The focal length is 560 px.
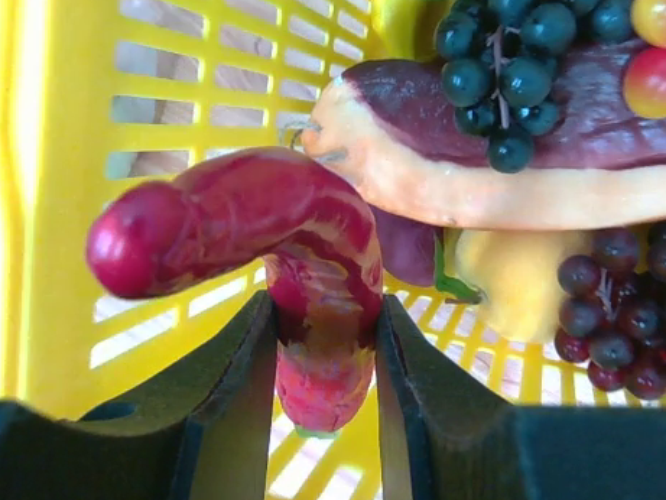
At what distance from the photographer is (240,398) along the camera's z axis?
8.7 cm

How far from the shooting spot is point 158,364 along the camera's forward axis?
217 millimetres

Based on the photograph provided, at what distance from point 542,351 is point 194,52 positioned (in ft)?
0.706

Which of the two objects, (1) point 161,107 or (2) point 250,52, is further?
(2) point 250,52

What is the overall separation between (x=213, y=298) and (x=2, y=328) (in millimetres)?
96

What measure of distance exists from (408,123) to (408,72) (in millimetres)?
22

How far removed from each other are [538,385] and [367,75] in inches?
6.35

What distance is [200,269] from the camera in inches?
3.18

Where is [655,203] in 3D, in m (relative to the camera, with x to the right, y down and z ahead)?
(0.129, -0.019, 0.218)

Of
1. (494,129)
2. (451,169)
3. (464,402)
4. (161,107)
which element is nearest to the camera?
(464,402)

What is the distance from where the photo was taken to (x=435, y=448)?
4.2cm

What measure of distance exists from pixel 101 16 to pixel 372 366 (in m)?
0.123

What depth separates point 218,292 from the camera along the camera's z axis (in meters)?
0.247

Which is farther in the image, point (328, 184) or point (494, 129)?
point (494, 129)

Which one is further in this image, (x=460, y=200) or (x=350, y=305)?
(x=460, y=200)

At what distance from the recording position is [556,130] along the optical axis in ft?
0.730

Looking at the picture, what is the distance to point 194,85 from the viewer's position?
19.8cm

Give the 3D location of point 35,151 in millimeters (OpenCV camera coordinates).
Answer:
(-79, -26, 151)

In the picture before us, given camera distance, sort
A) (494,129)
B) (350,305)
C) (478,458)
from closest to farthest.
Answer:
(478,458)
(350,305)
(494,129)

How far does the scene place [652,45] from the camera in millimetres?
203

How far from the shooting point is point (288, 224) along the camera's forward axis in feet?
0.314

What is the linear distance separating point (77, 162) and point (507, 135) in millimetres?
152

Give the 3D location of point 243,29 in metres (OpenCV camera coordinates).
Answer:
(-0.034, -0.085, 0.215)
